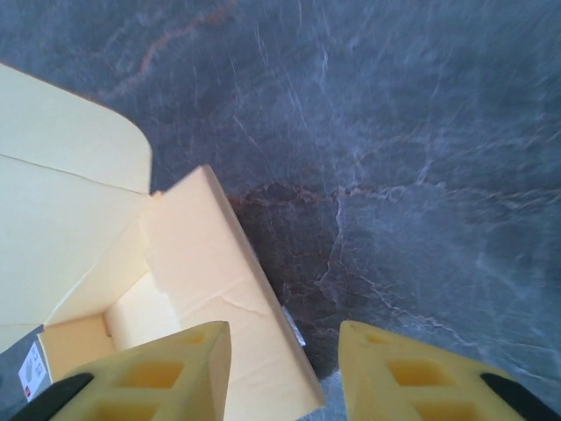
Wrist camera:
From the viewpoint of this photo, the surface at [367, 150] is fourteen centimetres away.
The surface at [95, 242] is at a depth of seventeen centimetres.
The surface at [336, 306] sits fifteen centimetres from the camera.
